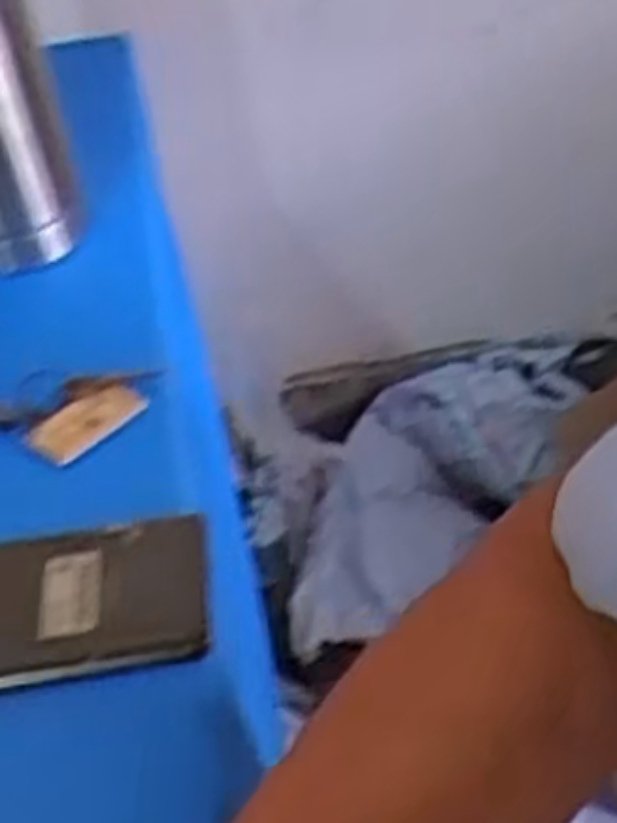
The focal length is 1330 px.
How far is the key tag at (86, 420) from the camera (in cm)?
61.7
